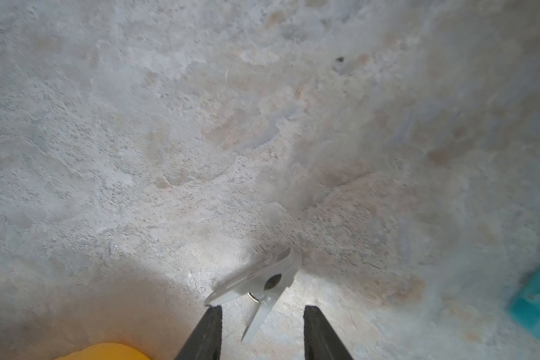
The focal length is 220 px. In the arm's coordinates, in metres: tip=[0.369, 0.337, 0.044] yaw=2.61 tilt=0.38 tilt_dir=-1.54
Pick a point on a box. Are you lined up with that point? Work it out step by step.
Box: pixel (92, 359)
Where the gripper would land: (274, 280)
Error right in the image ≈ -0.106 m
Error up in the image ≈ -0.049 m
Image right, in the arm's axes = (cos(yaw), sin(yaw)) = (cos(2.61), sin(2.61)) = (-0.862, 0.507)
Image up, in the arm's axes = (-sin(yaw), cos(yaw)) = (-0.507, -0.862)
Move = error right · image right + error up · image up = -0.106 · (-0.862, 0.507) + (-0.049) · (-0.507, -0.862) = (0.116, -0.012) m
Goal = tip + move = (0.369, 0.337) + (0.116, -0.012) = (0.485, 0.325) m
Distance to move = √(0.116² + (-0.012)²) = 0.117 m
Lined up (within 0.02 m)? 0.117 ≥ 0.02, so no
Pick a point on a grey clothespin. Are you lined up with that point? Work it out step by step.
Grey clothespin: pixel (284, 268)
Where the gripper would land: (274, 280)
Error right in the image ≈ 0.005 m
Error up in the image ≈ 0.008 m
Image right, in the arm's axes = (cos(yaw), sin(yaw)) = (cos(2.61), sin(2.61)) = (-0.862, 0.507)
Image up, in the arm's axes = (-sin(yaw), cos(yaw)) = (-0.507, -0.862)
Move = error right · image right + error up · image up = 0.005 · (-0.862, 0.507) + 0.008 · (-0.507, -0.862) = (-0.008, -0.004) m
Goal = tip + move = (0.369, 0.337) + (-0.008, -0.004) = (0.361, 0.333) m
Distance to move = √((-0.008)² + (-0.004)²) = 0.009 m
Lined up (within 0.02 m)? 0.009 < 0.02, so yes
